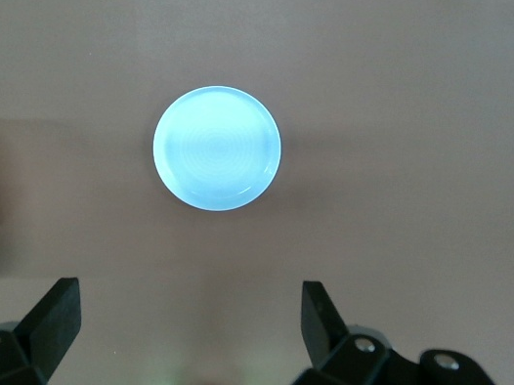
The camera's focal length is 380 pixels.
> To get the light blue plate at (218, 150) straight ahead of the gripper, up or down in its camera view?
Up, in the camera frame.
> Estimate how much forward motion is left before the fingertips draw even with the light blue plate. Answer in inches.
The light blue plate: 15.9 inches.
